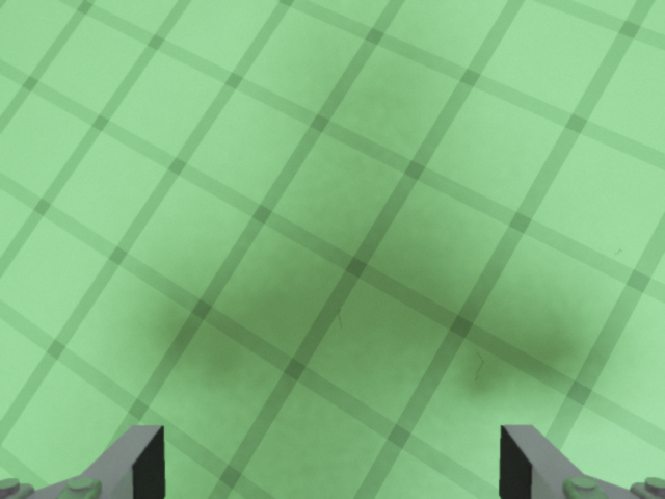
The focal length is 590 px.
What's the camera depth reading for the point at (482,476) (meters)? around 0.204 m
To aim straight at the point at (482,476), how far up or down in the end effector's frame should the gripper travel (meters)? down 0.025 m
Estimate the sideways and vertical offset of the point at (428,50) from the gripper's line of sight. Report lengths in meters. right 0.041 m, up 0.132 m
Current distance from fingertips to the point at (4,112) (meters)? around 0.231 m
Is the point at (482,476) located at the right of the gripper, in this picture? yes
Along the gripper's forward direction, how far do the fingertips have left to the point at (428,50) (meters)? around 0.101 m
